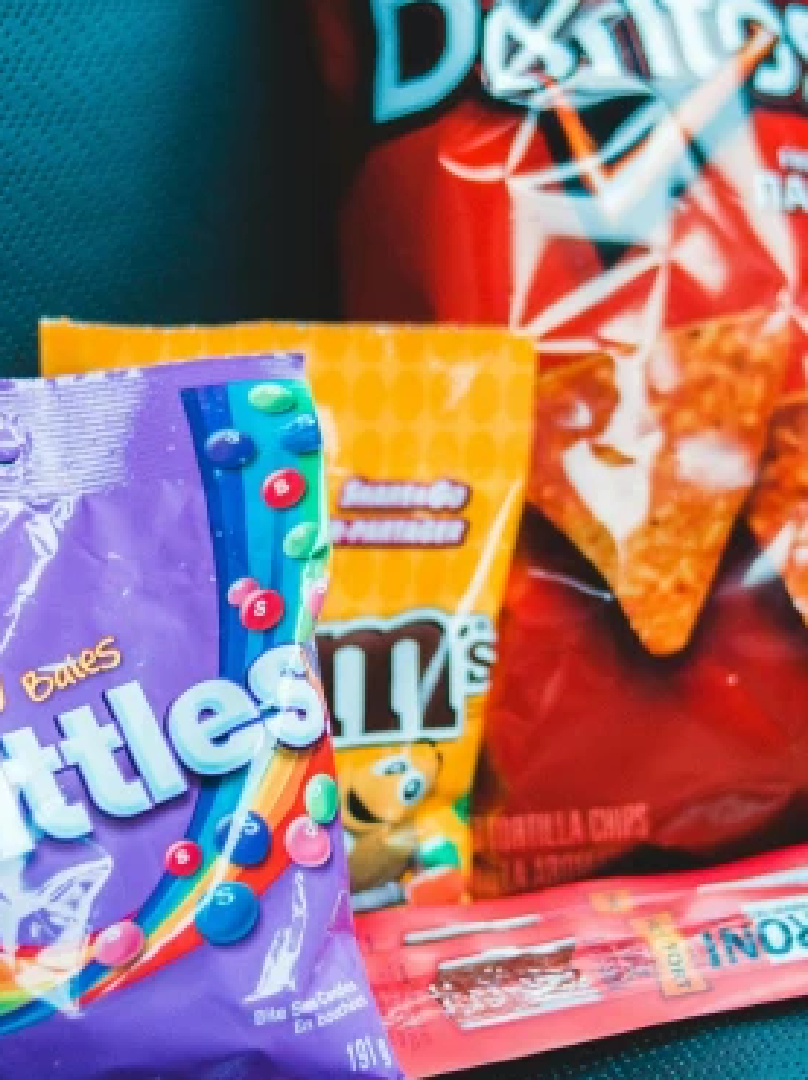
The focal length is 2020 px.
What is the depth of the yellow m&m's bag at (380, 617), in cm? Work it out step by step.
Edge pixels: (358, 324), (358, 909)
True size ~ 23.1 cm
Size in the image = 909 - 324 = 585 px
Distance = focal length * true size / size in the image = 2020 * 23.1 / 585 = 79.8 cm
